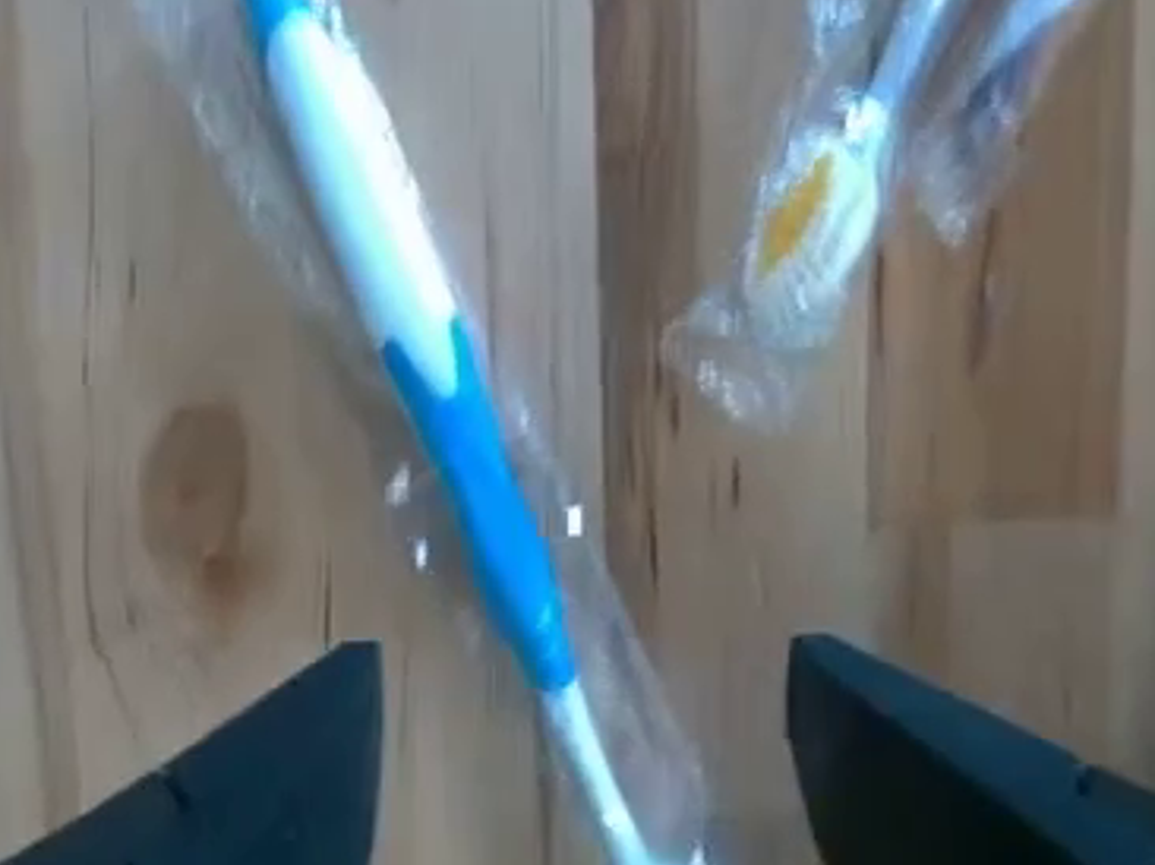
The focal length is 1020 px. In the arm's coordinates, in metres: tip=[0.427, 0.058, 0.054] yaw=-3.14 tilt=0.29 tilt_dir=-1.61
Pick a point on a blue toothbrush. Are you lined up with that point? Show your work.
Blue toothbrush: pixel (424, 405)
Going straight down, the gripper lands at: (567, 587)
Gap right in the picture ≈ -0.023 m
Gap up in the picture ≈ 0.029 m
Picture right, in the arm's axes = (cos(yaw), sin(yaw)) = (cos(-3.14), sin(-3.14)) = (-1.000, -0.002)
Picture up, in the arm's axes = (-sin(yaw), cos(yaw)) = (0.002, -1.000)
Move = gap right * picture right + gap up * picture up = -0.023 * (-1.000, -0.002) + 0.029 * (0.002, -1.000) = (0.023, -0.029) m
Target = tip + move = (0.427, 0.058) + (0.023, -0.029) = (0.450, 0.029) m
Distance to move = sqrt(0.023^2 + (-0.029)^2) = 0.037 m
Lined up (within 0.02 m)? 0.037 >= 0.02, so no
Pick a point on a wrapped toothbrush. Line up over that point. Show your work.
Wrapped toothbrush: pixel (828, 209)
Going straight down, the gripper lands at: (567, 587)
Gap right in the picture ≈ 0.040 m
Gap up in the picture ≈ 0.061 m
Picture right, in the arm's axes = (cos(yaw), sin(yaw)) = (cos(-3.14), sin(-3.14)) = (-1.000, -0.002)
Picture up, in the arm's axes = (-sin(yaw), cos(yaw)) = (0.002, -1.000)
Move = gap right * picture right + gap up * picture up = 0.040 * (-1.000, -0.002) + 0.061 * (0.002, -1.000) = (-0.040, -0.061) m
Target = tip + move = (0.427, 0.058) + (-0.040, -0.061) = (0.387, -0.003) m
Distance to move = sqrt((-0.040)^2 + (-0.061)^2) = 0.073 m
Lined up already (within 0.02 m)? 0.073 >= 0.02, so no
